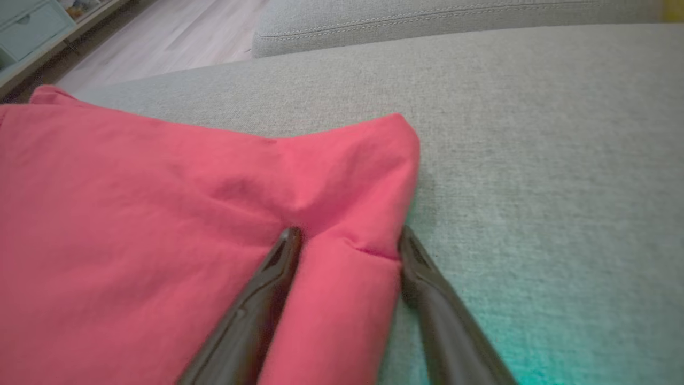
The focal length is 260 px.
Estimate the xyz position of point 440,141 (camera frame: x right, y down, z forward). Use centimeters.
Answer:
(4.3, -3.1, 11.5)

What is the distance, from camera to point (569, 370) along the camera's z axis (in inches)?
2.51

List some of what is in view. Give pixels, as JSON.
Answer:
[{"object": "garment", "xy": [160, 203]}]

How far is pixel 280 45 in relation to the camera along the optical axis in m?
0.363

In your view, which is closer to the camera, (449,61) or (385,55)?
(449,61)

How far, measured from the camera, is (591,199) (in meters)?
0.087

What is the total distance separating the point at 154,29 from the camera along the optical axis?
5.228 ft

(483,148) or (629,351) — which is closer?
(629,351)

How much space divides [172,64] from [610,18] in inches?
60.10

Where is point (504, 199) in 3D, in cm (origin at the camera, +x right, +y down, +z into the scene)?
(5.7, -0.5, 9.2)

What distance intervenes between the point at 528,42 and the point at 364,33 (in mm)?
235

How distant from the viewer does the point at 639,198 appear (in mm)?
84

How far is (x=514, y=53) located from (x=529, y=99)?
0.159 ft

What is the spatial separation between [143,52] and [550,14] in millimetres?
1855

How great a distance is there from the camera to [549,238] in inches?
3.26

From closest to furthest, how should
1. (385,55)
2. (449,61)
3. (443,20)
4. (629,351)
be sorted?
(629,351) < (449,61) < (385,55) < (443,20)

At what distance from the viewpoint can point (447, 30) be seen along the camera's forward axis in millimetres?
312

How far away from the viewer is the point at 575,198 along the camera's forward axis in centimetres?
8.8
